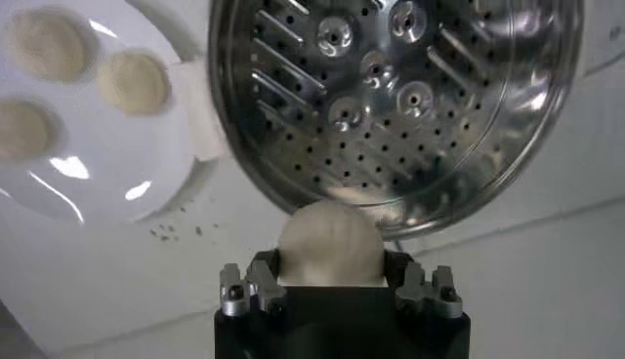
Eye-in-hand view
Seen from the camera, of the point at 493,117 and the point at 200,20 the further one is the point at 200,20.
From where the picture was taken, the point at 271,165 is about 32.3 cm away.
The distance separating the point at 302,24 and the point at 474,298 is roughly 42.2 cm.
Between the point at 474,298 and the point at 302,24, the nearer to the camera turns out to be the point at 302,24.
The point at 120,269 and the point at 354,133 differ in depth, and the closer of them is the point at 354,133.
